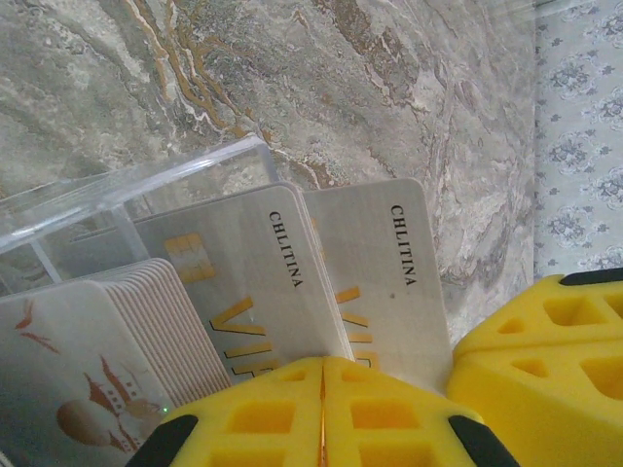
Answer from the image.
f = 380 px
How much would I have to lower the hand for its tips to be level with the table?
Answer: 71 mm
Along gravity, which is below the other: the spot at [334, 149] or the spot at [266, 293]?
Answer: the spot at [334, 149]
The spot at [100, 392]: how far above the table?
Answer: 54 mm
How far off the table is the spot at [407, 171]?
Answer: 0 mm
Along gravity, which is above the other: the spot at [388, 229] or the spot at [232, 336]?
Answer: the spot at [388, 229]
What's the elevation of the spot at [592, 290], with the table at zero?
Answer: 121 mm
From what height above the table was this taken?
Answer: 131 mm
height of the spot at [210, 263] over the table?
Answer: 58 mm
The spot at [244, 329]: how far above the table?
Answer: 61 mm
